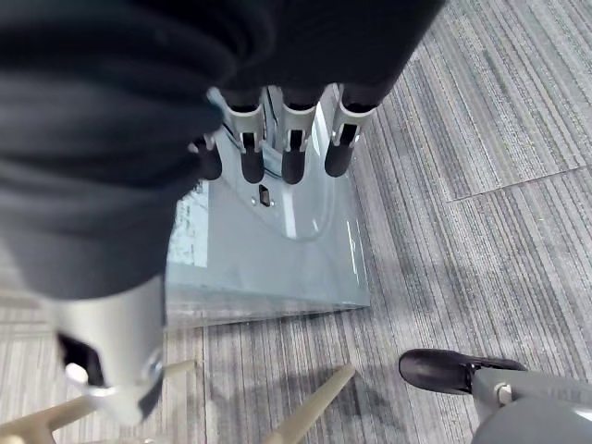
- What's the z-distance of the spot at pixel (560,410) from the camera in centimeters? Round it. Format: JSON
- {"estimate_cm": 18}
- Given the spot at pixel (380,272) and the spot at pixel (156,222), return the one closer to the camera. Format: JSON
- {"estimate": "spot at pixel (156,222)"}
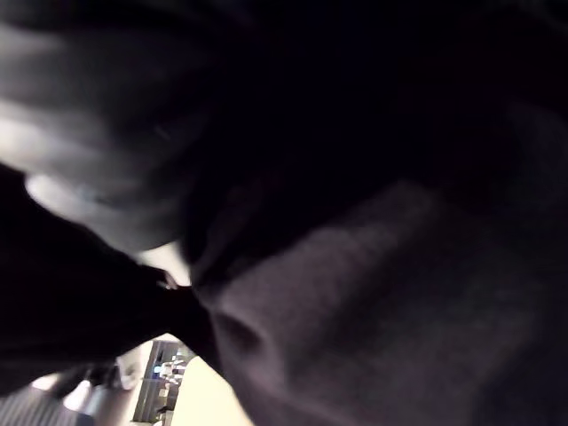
- What's the z-distance of the spot at pixel (409,209) from the camera in centimeters? Round it. Format: JSON
- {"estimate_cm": 8}
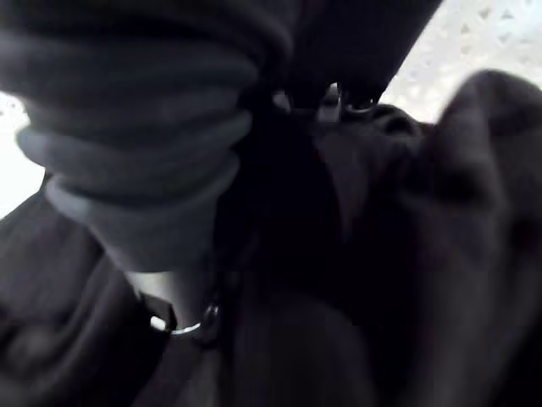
- What's the z-distance of the spot at pixel (129,97) from the camera in centimeters? Round it. Format: JSON
- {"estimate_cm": 9}
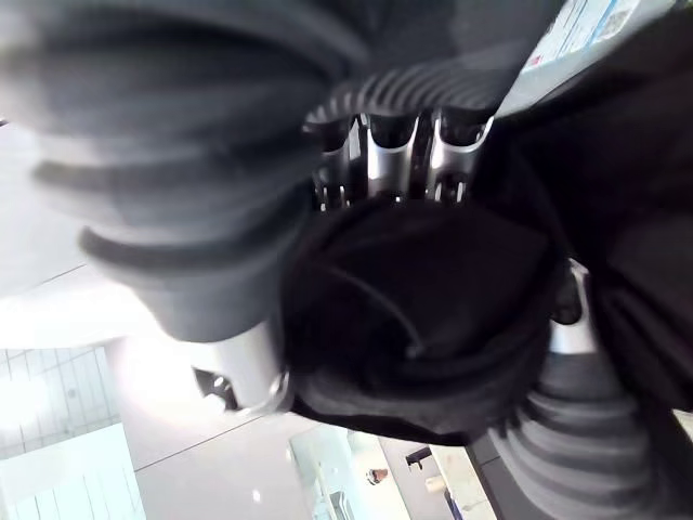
- What's the z-distance of the spot at pixel (561,399) from the camera in centimeters? Round it. Format: JSON
- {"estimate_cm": 17}
